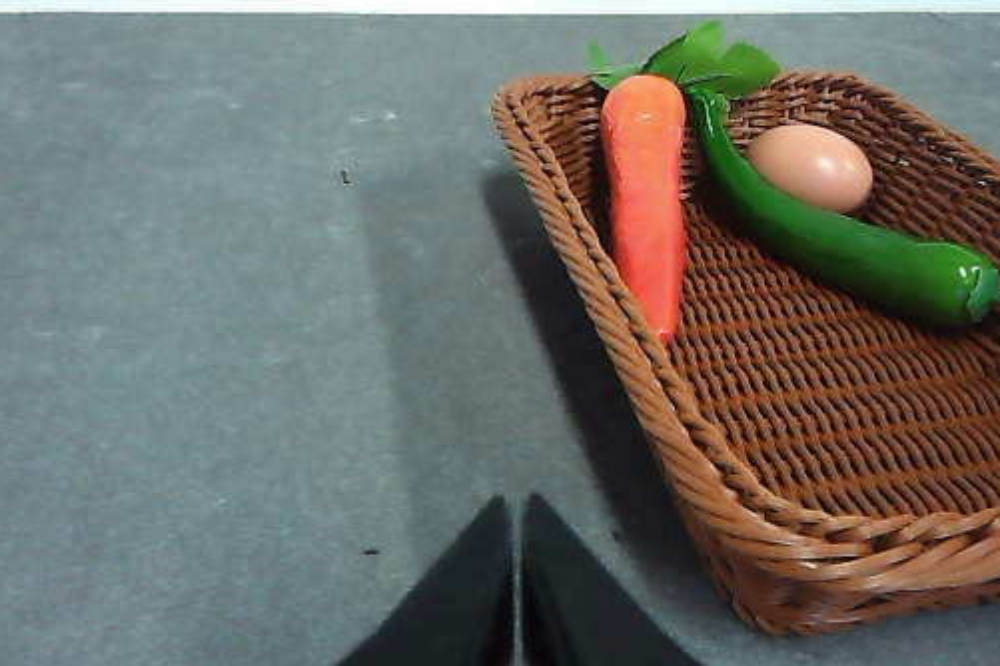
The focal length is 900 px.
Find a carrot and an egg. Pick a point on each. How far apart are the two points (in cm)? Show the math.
Carrot: pixel (643, 112), depth ≈ 38.5 cm
Egg: pixel (811, 162), depth ≈ 41.1 cm
Offset across the image ≈ 8.1 cm
Depth offset = 41.1 − 38.5 = 2.6 cm
Straight-line distance = √(offset across the image² + depth offset²) = √(8.1² + 2.6²) = 8.5 cm
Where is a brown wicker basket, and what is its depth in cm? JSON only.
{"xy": [869, 465], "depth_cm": 29.6}
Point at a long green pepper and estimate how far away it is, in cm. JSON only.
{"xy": [939, 282], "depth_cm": 33.8}
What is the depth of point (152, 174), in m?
0.463
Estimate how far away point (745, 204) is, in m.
0.407
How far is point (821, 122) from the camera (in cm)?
46.0
